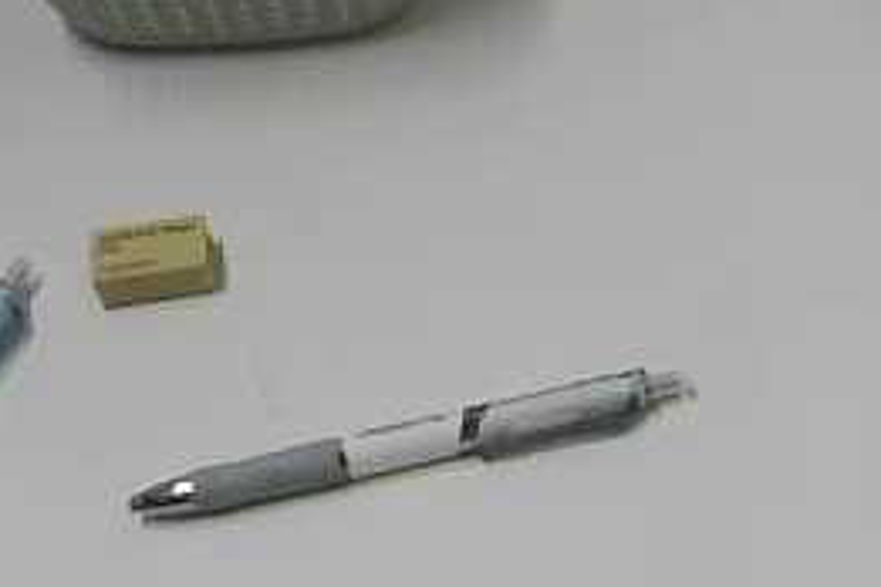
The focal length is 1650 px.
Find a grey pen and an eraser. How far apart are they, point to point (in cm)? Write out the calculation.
Grey pen: at (602, 406), depth ≈ 43.1 cm
Eraser: at (160, 258), depth ≈ 46.2 cm
Gap in the image plane ≈ 13.1 cm
Depth gap = 46.2 − 43.1 = 3.1 cm
Total distance = √(gap in the image plane² + depth gap²) = √(13.1² + 3.1²) = 13.5 cm
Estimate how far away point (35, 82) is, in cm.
52.4
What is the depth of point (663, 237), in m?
0.48
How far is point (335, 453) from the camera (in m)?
0.42
